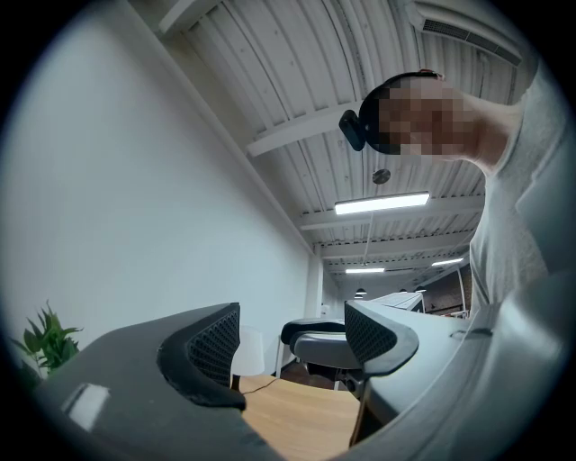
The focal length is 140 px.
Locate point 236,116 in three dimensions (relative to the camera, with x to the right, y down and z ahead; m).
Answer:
(-0.552, -1.186, 1.093)

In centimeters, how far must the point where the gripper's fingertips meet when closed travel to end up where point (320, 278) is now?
307.0

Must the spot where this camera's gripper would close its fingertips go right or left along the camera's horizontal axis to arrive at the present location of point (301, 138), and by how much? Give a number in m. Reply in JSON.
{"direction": "right", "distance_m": 0.101}

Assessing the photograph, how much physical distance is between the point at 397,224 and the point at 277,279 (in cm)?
248.7

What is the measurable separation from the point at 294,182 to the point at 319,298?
2359 mm

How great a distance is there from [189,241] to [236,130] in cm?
113.1

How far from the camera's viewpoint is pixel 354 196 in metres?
1.928

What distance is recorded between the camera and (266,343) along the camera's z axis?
143.3 centimetres

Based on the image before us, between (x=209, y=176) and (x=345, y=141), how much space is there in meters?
1.412

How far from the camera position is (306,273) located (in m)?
2.790

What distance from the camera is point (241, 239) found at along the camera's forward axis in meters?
1.312

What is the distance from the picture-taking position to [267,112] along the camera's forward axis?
1125mm

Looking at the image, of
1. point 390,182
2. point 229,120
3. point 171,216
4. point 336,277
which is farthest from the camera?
point 336,277

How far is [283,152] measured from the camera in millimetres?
1497

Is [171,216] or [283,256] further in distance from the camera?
[283,256]

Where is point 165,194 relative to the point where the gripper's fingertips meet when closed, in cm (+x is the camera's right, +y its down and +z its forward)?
(-83.1, -29.8, 58.3)

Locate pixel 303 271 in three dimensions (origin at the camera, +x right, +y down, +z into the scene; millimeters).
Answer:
(276, 801, 2669)

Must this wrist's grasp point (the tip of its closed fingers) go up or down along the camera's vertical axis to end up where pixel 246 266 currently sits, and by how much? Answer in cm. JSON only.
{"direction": "down", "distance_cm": 30.6}

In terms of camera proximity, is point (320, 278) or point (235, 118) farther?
point (320, 278)

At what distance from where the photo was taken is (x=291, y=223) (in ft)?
7.001

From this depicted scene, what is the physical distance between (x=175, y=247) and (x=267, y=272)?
43.29 inches

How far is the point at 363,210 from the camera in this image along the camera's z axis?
4.510 ft

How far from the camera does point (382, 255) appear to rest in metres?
2.730

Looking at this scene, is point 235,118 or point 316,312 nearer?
point 235,118

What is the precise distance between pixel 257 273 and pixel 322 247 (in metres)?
2.176

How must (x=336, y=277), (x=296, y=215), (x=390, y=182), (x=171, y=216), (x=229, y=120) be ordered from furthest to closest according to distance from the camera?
1. (x=336, y=277)
2. (x=296, y=215)
3. (x=390, y=182)
4. (x=229, y=120)
5. (x=171, y=216)

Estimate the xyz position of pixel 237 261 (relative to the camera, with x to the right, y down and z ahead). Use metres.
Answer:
(-0.504, 0.283, 1.229)
